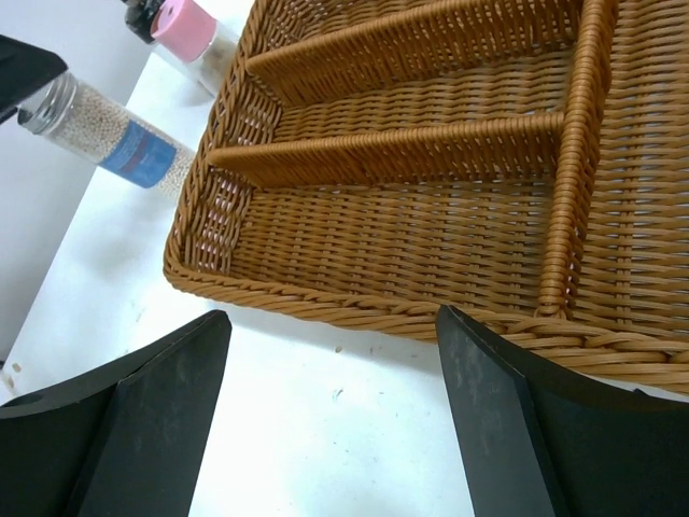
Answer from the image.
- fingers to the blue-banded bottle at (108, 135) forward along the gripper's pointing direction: 23.8 centimeters
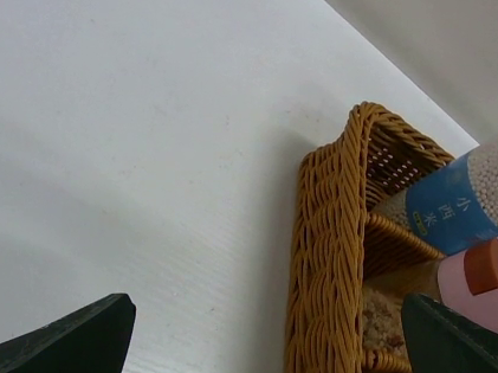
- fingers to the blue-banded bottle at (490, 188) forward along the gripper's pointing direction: 12.1 centimeters
